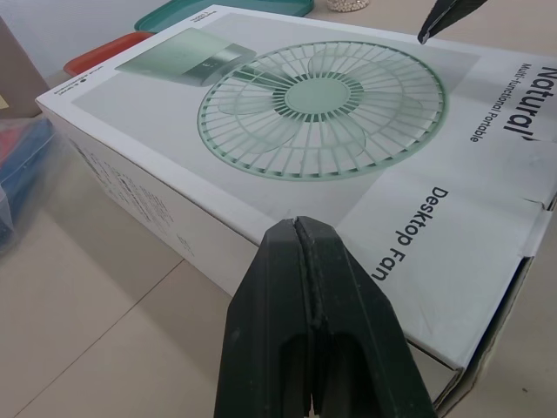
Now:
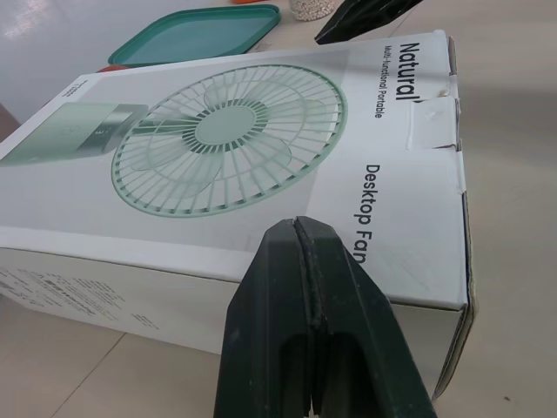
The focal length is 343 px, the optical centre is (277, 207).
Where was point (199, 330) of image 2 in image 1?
hidden
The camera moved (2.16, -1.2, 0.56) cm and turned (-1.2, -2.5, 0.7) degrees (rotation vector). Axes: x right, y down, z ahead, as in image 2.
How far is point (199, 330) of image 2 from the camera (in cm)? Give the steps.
Match in image 1: hidden, so can't triangulate
Depth by eye ≈ 15.1 cm
